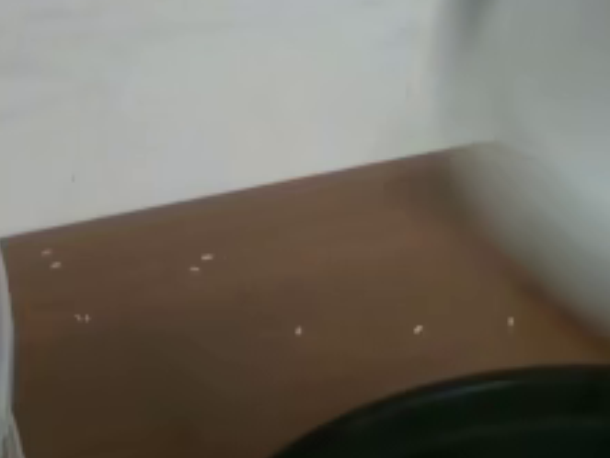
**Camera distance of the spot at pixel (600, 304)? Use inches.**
about 20.2 in

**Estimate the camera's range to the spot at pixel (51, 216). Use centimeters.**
about 62.2 cm

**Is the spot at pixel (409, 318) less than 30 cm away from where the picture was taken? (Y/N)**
N

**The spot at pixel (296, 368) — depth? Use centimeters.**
about 46.0 cm

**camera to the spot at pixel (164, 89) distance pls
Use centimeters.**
about 62.6 cm

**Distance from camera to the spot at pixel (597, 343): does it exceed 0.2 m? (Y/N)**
Y

